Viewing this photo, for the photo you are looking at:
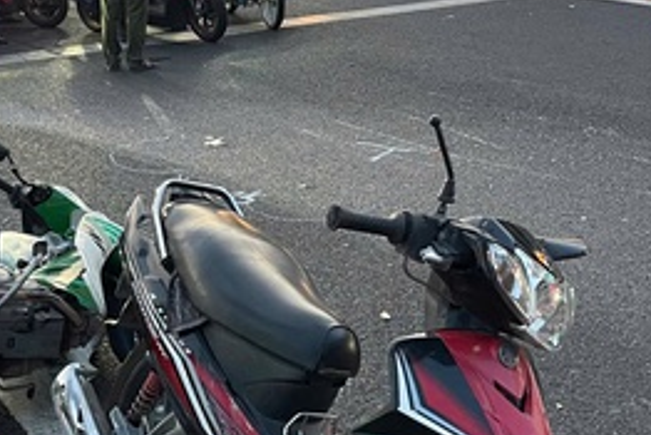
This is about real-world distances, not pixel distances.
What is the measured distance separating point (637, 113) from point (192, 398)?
6.18 m

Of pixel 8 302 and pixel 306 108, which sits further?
pixel 306 108

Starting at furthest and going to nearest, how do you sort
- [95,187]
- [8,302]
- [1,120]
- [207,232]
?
[1,120]
[95,187]
[8,302]
[207,232]

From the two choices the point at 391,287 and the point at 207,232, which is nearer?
the point at 207,232

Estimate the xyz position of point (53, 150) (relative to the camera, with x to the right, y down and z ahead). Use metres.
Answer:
(-1.71, -0.42, 8.06)

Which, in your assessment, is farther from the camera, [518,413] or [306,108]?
[306,108]

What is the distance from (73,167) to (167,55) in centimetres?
392

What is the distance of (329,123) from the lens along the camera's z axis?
28.1ft

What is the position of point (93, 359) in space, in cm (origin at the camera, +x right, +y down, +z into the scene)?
(-75, 46, 418)

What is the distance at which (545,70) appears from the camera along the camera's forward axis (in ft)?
32.7

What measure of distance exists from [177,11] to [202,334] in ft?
31.0

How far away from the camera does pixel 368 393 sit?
4.54 m

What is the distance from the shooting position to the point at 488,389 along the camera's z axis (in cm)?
223

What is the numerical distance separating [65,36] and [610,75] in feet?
18.6

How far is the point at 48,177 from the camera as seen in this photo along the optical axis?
7.39 metres

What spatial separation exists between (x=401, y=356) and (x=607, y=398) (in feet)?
7.76

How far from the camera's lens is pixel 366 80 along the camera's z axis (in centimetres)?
986

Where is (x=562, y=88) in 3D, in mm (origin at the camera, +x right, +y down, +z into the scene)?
(1733, -944, 9358)

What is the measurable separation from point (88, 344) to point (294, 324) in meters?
1.82

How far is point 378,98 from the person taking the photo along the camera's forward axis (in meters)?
9.23

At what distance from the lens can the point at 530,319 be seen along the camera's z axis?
7.30ft

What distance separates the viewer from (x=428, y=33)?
11.8 meters

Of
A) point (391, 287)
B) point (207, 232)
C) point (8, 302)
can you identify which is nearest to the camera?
point (207, 232)
